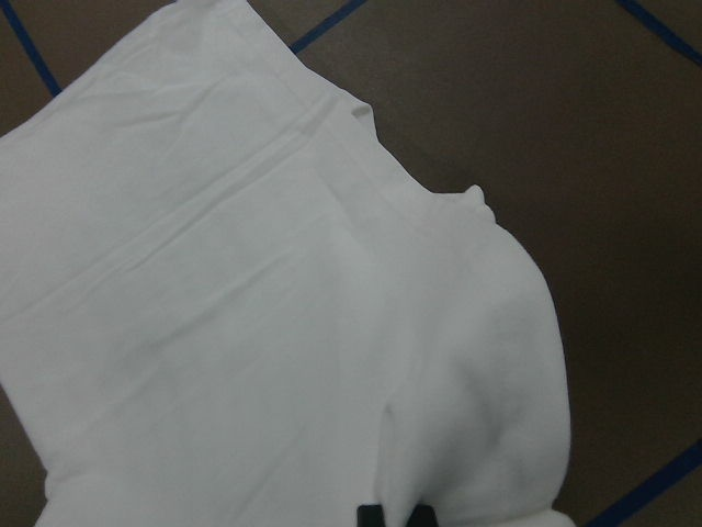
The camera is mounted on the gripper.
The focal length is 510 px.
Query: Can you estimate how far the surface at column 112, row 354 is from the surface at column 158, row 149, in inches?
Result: That's roughly 6.3 in.
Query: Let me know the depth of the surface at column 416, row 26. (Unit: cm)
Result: Around 39.4 cm.
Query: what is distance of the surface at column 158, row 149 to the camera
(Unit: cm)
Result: Looks like 39.7 cm.
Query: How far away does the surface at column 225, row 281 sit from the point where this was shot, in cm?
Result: It's about 35.0 cm away.
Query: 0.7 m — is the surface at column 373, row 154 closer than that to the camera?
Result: yep
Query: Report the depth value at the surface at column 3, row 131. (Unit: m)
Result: 0.448 m from the camera.
